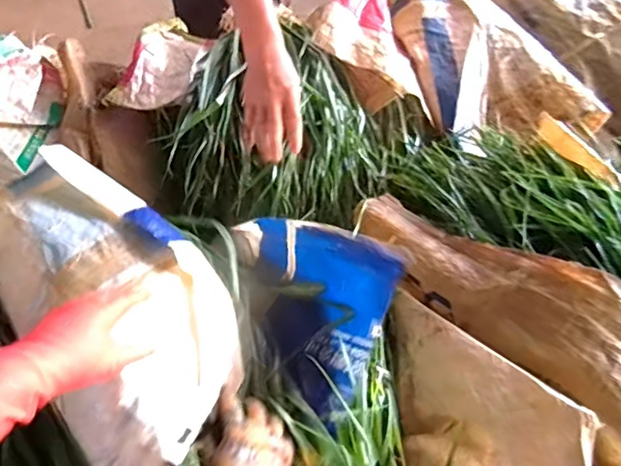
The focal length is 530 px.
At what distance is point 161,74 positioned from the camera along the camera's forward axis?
45.48 inches

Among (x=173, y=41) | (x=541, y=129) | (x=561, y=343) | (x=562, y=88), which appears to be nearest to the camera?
(x=561, y=343)

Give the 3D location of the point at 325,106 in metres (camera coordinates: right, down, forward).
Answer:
(0.025, -0.225, 0.958)

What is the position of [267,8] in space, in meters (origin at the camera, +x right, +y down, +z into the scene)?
(-0.067, -0.347, 0.833)

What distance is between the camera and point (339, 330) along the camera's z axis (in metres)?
0.655

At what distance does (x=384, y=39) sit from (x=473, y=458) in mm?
794

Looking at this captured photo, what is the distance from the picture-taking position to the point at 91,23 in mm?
2404

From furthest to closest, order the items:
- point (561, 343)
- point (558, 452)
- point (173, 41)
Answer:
point (173, 41) → point (561, 343) → point (558, 452)

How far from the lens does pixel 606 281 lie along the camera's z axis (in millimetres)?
661

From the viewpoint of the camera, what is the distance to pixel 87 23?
239.8 centimetres

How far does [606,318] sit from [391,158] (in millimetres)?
498

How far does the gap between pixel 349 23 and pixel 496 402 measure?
74.6 centimetres

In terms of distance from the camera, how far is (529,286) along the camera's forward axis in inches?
27.02

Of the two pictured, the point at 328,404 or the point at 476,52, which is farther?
the point at 476,52

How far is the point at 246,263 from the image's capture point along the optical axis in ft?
2.875

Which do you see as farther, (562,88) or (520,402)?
(562,88)

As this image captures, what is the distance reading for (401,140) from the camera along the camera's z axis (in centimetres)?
108.3

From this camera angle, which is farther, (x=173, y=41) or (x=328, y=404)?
(x=173, y=41)

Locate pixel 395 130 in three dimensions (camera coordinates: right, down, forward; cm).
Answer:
(17.0, -20.5, 108.5)

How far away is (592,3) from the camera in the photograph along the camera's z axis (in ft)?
4.362

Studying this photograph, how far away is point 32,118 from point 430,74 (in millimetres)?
830

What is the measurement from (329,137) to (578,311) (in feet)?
1.606

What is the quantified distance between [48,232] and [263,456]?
0.382 metres
